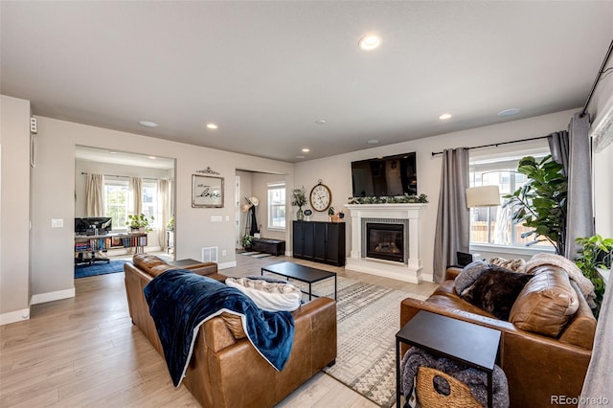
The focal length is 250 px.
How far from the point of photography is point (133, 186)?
7559 mm

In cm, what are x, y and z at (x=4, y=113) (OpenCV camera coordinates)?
(-347, -104, 289)

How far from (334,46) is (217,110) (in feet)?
6.27

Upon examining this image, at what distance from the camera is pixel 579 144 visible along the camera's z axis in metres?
2.92

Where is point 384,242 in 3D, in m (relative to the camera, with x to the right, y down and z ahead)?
(1.63, 0.81, 5.27)

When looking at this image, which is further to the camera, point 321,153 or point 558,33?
point 321,153

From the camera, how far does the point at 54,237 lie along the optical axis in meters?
3.68

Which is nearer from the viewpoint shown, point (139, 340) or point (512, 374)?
point (512, 374)

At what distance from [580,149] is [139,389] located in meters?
4.95

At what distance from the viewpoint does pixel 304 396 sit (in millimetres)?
1789

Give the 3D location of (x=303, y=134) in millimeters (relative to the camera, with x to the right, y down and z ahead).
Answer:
(-58, -1212, 4395)

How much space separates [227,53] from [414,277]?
442 centimetres

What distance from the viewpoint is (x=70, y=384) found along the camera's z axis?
192 cm

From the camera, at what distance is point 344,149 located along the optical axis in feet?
18.6

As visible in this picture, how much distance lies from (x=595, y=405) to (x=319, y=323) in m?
1.39

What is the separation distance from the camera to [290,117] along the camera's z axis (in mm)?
3553

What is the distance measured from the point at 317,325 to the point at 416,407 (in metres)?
0.79

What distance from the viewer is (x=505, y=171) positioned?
405 centimetres

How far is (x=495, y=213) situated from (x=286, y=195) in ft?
15.8

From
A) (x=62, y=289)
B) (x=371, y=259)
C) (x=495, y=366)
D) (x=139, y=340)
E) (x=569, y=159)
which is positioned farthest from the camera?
(x=371, y=259)

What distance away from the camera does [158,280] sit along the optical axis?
6.61ft

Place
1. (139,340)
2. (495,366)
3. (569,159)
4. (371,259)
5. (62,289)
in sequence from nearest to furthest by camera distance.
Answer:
(495,366), (139,340), (569,159), (62,289), (371,259)
